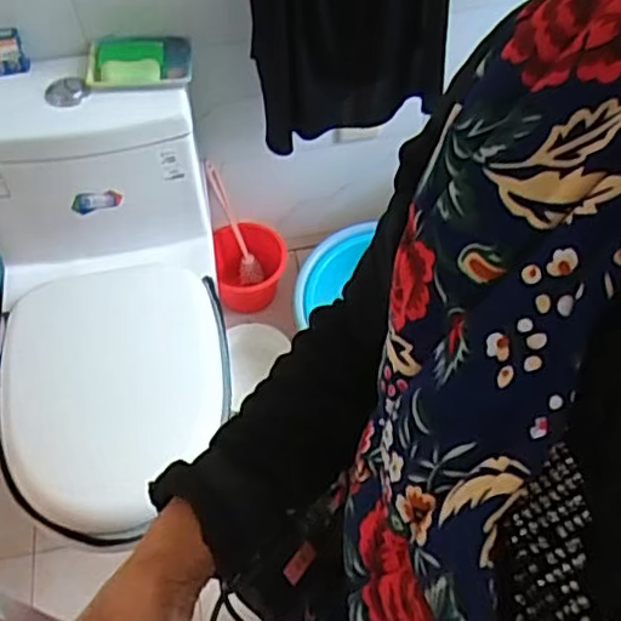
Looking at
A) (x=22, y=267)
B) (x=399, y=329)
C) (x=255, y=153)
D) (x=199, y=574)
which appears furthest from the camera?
(x=255, y=153)

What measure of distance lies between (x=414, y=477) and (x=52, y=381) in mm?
909

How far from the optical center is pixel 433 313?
0.253 m

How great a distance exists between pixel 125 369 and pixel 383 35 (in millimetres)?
636

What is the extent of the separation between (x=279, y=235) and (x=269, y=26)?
0.621m

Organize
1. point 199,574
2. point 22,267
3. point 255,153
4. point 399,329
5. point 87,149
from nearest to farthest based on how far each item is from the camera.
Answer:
point 399,329 < point 199,574 < point 87,149 < point 22,267 < point 255,153

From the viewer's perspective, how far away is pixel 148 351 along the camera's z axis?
43.68 inches

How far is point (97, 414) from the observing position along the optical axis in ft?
3.453

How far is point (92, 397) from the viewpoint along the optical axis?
3.470 ft

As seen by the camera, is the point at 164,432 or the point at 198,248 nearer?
the point at 164,432

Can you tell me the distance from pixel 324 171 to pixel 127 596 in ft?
3.743

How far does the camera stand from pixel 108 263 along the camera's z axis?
1.170 meters

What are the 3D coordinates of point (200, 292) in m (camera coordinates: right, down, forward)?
(-0.178, -0.029, 1.172)

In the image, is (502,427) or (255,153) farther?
(255,153)

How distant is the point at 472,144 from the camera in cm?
23.5

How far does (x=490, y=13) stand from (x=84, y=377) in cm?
92.1

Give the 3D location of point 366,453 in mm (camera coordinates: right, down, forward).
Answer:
(27, 68, 357)

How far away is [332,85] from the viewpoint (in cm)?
110.8

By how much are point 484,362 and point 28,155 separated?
3.154 feet

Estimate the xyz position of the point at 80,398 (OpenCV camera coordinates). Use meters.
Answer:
(-0.333, 0.126, 1.057)

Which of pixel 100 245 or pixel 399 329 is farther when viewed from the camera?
pixel 100 245

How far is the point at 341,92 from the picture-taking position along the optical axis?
1125 mm

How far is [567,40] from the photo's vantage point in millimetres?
216
